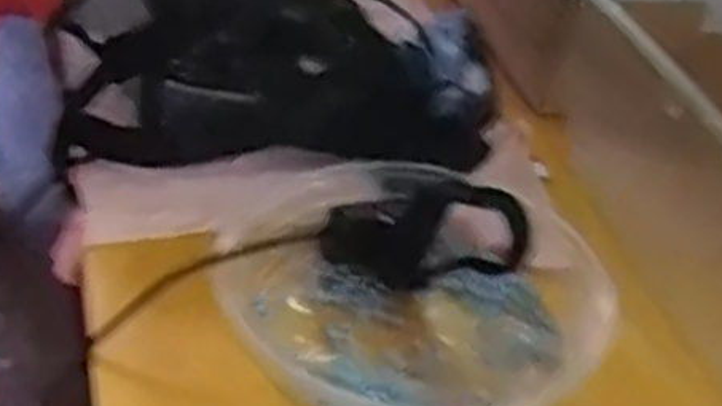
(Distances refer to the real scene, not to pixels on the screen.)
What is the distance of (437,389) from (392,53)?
323 mm

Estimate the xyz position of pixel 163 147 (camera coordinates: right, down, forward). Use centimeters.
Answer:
(-14.5, -4.1, 81.7)

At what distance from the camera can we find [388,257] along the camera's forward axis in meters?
0.70

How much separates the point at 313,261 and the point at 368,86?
0.656 ft

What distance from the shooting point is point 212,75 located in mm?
891

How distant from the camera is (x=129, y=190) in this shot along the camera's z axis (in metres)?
0.81

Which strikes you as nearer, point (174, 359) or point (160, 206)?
point (174, 359)

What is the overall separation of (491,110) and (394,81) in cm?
8.0

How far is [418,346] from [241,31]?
13.51 inches

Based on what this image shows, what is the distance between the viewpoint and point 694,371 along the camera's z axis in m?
0.62

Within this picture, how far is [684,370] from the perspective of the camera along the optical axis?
621 mm

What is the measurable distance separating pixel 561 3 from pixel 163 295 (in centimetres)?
44.6

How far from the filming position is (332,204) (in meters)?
0.72

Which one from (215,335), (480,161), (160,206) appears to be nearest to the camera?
(215,335)

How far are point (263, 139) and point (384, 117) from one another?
100 mm

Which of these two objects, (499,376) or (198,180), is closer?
(499,376)

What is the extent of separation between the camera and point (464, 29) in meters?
0.89

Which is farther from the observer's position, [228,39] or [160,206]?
[228,39]

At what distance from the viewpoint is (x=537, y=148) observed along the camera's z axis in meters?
0.93

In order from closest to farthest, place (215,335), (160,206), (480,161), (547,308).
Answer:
(215,335) < (547,308) < (160,206) < (480,161)

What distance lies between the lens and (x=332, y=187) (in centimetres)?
72.1

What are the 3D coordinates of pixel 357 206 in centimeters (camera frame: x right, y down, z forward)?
(-0.2, 0.2, 72.6)

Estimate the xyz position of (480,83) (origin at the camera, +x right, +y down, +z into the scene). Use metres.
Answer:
(0.089, -0.089, 0.838)
